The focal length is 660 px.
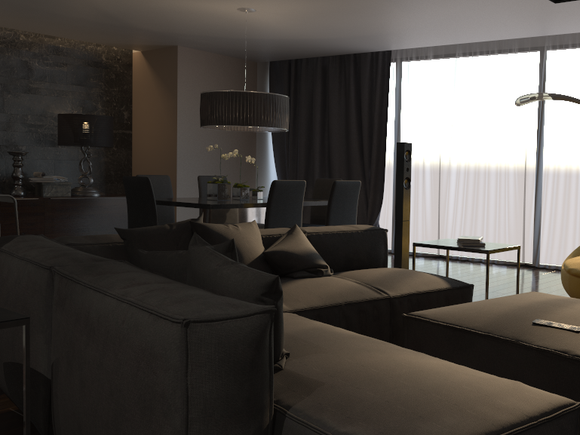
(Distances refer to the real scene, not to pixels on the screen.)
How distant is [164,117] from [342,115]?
2.22 meters

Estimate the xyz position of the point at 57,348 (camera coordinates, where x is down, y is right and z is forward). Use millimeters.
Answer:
(436, -762, 2365)

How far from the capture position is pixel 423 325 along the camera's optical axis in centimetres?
298

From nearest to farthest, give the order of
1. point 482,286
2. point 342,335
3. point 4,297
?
point 342,335 < point 4,297 < point 482,286

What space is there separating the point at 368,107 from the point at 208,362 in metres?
6.98

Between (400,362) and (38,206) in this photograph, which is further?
(38,206)

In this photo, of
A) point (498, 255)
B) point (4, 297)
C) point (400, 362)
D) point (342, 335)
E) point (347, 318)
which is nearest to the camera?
point (400, 362)

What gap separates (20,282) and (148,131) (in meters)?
6.09

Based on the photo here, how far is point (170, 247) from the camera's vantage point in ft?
11.5

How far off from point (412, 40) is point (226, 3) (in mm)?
2210

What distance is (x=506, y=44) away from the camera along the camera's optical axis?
7.29 meters

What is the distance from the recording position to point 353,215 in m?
5.99

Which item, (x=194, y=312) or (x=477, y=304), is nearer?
(x=194, y=312)

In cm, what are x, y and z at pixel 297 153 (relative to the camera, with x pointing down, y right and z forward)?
(-88, 11, 914)

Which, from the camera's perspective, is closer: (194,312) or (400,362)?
(194,312)

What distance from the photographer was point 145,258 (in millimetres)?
2609

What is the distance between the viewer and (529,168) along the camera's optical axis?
718cm

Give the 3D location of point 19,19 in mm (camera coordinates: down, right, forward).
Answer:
(-2012, -2705, 7212)

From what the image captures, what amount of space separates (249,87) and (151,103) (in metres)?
1.30

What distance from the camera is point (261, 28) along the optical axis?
6947mm

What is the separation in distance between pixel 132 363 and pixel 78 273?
65 centimetres

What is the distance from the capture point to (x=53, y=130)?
326 inches

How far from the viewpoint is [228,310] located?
1.77 m
